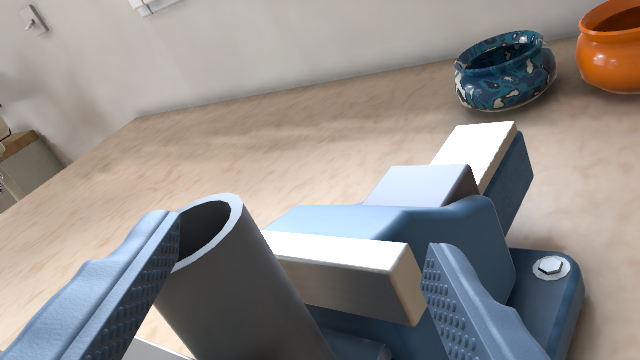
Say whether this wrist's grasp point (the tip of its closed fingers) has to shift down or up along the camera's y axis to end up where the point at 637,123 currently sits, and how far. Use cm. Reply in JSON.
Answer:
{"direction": "up", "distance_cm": 7.6}

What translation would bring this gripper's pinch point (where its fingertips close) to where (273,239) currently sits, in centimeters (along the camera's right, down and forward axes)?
(-1.7, 0.6, 8.1)

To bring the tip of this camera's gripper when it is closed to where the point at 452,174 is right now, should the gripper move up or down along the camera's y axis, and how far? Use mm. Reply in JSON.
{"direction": "up", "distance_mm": 27}

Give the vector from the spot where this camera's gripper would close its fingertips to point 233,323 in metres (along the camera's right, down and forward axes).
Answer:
(-0.026, 0.029, 0.018)

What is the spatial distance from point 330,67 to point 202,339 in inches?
32.35

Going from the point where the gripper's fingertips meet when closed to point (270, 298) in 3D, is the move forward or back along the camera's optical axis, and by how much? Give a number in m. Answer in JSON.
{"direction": "forward", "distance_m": 0.026}

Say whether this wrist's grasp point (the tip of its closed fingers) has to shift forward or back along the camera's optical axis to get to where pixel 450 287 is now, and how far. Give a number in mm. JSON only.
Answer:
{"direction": "back", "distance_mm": 27}

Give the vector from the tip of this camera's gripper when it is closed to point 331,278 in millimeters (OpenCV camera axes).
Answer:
(10, 19, 51)

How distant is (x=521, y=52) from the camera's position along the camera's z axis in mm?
638

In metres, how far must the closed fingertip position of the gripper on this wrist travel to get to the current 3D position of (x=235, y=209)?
0.038

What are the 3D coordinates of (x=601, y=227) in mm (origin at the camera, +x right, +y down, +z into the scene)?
(214, 36, 381)

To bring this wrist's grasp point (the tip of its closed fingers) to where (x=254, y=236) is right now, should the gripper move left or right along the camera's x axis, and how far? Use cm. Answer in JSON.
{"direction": "left", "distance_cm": 1.9}

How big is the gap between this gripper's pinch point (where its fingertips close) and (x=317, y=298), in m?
0.077

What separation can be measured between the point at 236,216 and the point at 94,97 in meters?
1.555

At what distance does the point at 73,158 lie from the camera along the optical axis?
1973mm

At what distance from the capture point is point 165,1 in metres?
1.094

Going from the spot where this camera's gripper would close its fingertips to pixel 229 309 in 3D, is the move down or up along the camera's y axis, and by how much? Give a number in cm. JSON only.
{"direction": "down", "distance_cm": 2.4}

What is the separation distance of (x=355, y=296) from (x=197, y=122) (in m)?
0.987

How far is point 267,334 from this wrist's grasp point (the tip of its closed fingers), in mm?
46

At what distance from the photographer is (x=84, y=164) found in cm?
126.4
